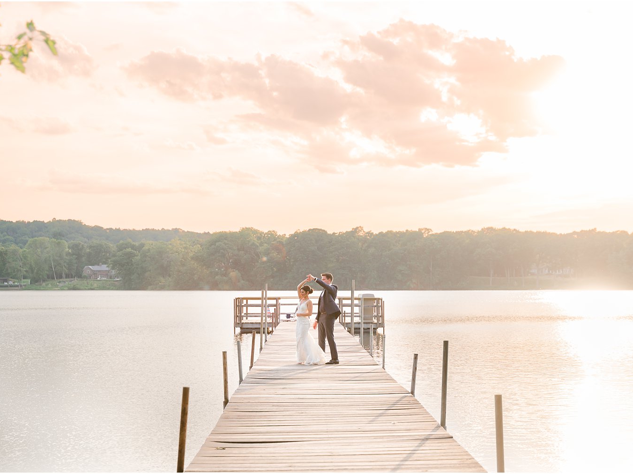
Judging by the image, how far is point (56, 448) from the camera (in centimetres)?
1654

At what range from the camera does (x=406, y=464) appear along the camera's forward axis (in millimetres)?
6588

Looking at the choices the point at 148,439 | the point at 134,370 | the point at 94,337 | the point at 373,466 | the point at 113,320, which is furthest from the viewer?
the point at 113,320

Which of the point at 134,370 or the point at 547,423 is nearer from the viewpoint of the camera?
the point at 547,423

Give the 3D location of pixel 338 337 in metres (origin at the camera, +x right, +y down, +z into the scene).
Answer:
(0.78, 3.46, 21.49)

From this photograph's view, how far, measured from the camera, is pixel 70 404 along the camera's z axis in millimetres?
22012

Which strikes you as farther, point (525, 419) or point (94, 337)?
point (94, 337)

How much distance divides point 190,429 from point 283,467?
12.0 m

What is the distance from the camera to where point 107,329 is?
52621 mm

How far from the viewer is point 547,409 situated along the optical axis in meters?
20.4

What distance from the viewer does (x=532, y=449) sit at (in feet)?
51.9

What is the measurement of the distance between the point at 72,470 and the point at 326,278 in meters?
7.59

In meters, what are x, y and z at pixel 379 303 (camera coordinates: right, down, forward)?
(3.64, 3.85, 36.00)

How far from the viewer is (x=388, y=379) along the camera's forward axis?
12025 millimetres

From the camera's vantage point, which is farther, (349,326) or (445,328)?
(445,328)

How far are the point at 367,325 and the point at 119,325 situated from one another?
30.5 meters

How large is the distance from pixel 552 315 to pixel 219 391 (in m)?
56.9

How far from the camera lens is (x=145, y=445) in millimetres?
16563

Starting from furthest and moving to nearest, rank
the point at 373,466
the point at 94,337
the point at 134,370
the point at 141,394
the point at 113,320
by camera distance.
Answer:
the point at 113,320 > the point at 94,337 > the point at 134,370 > the point at 141,394 > the point at 373,466

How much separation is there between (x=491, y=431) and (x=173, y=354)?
21.8 m

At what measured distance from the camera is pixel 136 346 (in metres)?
39.3

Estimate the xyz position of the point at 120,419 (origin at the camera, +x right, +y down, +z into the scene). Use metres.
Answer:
(-6.06, 5.64, 19.28)

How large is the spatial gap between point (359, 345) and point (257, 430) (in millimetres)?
10648
